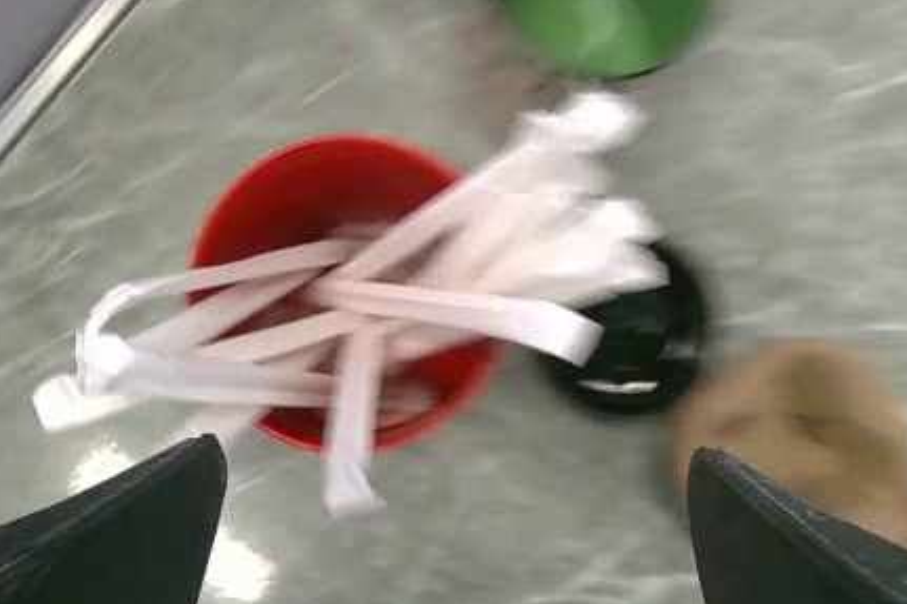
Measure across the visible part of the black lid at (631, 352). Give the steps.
Physical size ≈ 8.5 cm
Edge pixels: (582, 402), (702, 282)
Apparent size = √((702 - 582)² + (402 - 282)²) = 170 px
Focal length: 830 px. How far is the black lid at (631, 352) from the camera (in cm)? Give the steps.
Distance = focal length · physical size / apparent size = 830 · 8.5 / 170 = 41.5 cm
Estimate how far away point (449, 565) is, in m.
0.426
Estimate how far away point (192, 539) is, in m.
0.135
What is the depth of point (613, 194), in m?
0.446
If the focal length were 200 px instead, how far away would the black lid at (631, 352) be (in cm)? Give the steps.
Distance = focal length · physical size / apparent size = 200 · 8.5 / 170 = 10.0 cm
